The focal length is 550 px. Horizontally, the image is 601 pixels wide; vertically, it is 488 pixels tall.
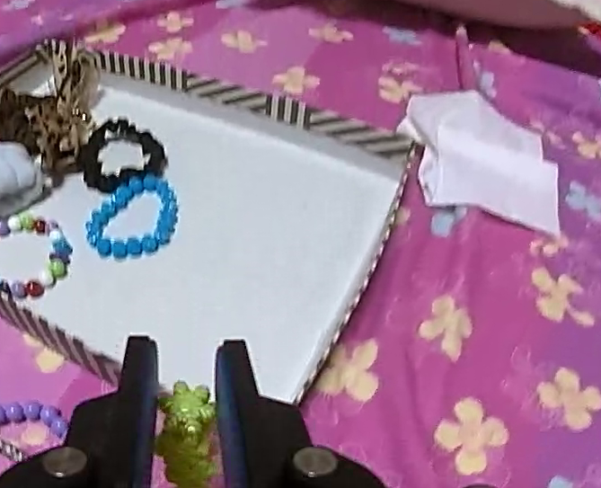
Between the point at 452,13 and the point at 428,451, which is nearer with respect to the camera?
the point at 428,451

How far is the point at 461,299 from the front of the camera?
1.048 feet

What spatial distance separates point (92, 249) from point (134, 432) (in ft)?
0.856

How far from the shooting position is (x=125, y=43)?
50.5cm

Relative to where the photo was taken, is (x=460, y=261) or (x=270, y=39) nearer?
(x=460, y=261)

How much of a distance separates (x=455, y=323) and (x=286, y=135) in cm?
18.8

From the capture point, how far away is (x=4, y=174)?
0.314 meters

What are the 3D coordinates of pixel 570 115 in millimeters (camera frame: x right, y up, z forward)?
(271, 118, 486)

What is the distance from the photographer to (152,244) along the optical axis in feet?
1.061

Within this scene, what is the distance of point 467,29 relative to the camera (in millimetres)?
583

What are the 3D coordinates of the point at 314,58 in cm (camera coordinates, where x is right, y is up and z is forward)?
(1.8, 17.6, 51.0)

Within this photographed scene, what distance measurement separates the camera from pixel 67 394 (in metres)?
0.260

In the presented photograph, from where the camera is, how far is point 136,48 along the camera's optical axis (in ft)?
1.640

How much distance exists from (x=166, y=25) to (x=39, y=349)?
39.4 cm

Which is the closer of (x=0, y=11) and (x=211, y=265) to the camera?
(x=211, y=265)

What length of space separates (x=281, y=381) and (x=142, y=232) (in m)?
0.133

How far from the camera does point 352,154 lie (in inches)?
15.42

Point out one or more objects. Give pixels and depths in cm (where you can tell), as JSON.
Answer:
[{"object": "white paper", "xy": [490, 164], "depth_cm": 39.3}, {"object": "purple bead bracelet", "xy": [4, 430]}]
